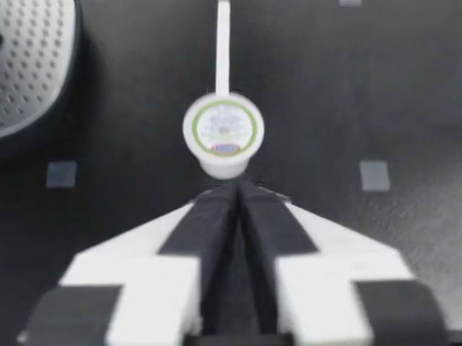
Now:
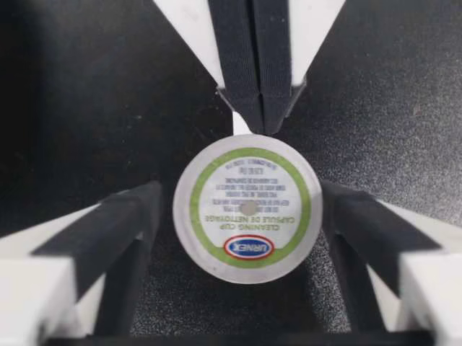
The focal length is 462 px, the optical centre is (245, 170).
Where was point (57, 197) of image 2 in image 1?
[104, 134]
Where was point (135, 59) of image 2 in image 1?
[161, 63]
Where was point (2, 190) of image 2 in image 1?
[70, 128]
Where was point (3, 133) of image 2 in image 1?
[75, 97]
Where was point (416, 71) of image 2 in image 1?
[324, 81]
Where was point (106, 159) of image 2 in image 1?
[137, 115]
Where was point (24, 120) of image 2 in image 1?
[90, 91]
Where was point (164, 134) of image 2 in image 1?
[174, 104]
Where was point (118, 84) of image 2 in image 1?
[149, 76]
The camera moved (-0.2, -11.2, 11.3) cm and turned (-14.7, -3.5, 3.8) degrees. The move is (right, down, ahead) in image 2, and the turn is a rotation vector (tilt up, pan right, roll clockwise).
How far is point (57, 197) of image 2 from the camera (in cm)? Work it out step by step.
In image 1: (104, 134)
Lens distortion: small
With the camera's turn undone = (104, 134) rotated by (14.7, 3.5, -3.8) degrees = (122, 20)
Disparity in y = 20 - 197 = -177 px
Pixels from centre = 20 - 170 = -150 px
Depth = (focal length * move down - pixels from centre * move ahead) / disparity = (462 * (-11.2) - (-150) * 11.3) / (-177) = (-5174.4 - (-1695)) / (-177) = -3479.4 / (-177) = 19.7 cm
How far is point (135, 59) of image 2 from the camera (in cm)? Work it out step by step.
In image 1: (161, 63)
Lens distortion: small
With the camera's turn undone = (161, 63) rotated by (14.7, 3.5, -3.8) degrees = (172, -65)
Disparity in y = -65 - 59 = -124 px
Pixels from centre = -65 - 170 = -235 px
Depth = (focal length * move down - pixels from centre * move ahead) / disparity = (462 * (-11.2) - (-235) * 11.3) / (-124) = (-5174.4 - (-2655.5)) / (-124) = -2518.9 / (-124) = 20.3 cm
